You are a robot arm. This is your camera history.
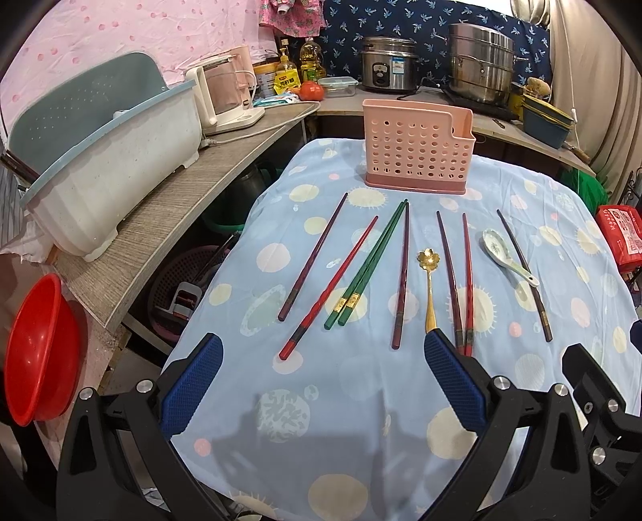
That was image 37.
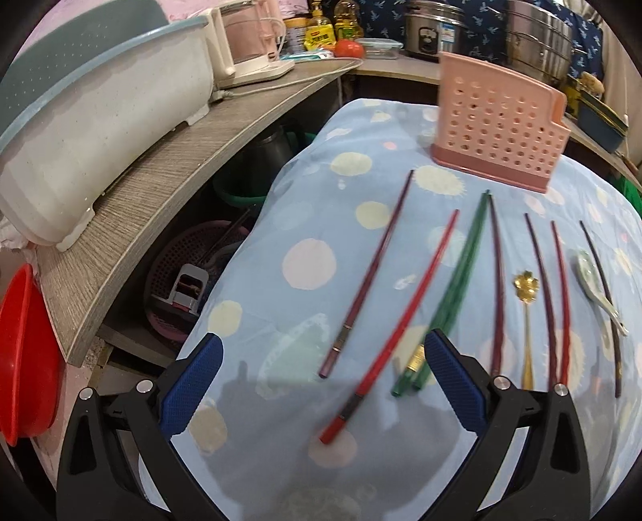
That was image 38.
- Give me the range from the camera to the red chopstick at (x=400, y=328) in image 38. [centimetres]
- About 16.6 cm.
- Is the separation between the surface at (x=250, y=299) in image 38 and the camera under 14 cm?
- No.
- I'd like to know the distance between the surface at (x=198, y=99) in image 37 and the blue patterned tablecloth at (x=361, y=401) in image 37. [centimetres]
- About 65.1 cm.
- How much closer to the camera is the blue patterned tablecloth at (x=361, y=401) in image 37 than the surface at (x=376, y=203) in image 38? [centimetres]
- 4.8 cm.
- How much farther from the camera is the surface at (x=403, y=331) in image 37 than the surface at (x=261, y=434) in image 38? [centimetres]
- 10.4 cm.
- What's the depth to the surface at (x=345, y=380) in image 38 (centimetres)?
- About 14.9 cm.
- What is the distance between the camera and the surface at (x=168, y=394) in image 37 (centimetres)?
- About 6.2 cm.
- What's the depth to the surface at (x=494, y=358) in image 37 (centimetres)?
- About 19.3 cm.
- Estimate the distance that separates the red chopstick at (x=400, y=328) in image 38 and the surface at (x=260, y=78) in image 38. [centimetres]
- About 51.2 cm.
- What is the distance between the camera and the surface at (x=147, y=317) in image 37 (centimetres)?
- About 48.9 cm.
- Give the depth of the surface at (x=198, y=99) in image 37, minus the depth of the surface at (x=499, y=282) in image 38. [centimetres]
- 26.6 cm.
